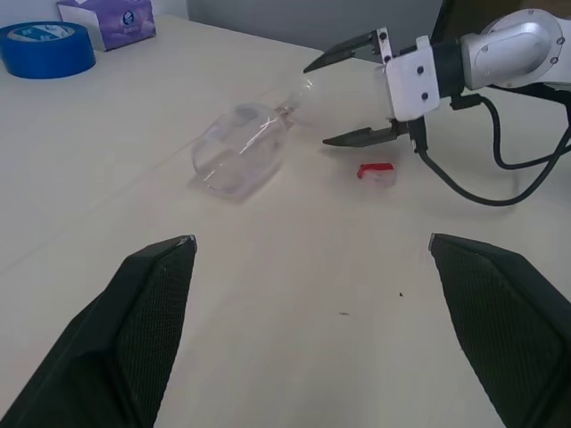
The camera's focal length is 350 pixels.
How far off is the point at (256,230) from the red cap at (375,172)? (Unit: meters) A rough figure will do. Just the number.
0.14
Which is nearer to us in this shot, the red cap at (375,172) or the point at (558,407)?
point at (558,407)
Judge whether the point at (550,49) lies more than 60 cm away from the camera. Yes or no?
No.
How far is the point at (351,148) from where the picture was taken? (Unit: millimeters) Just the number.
386
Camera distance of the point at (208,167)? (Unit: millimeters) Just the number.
343
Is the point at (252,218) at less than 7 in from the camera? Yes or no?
No.
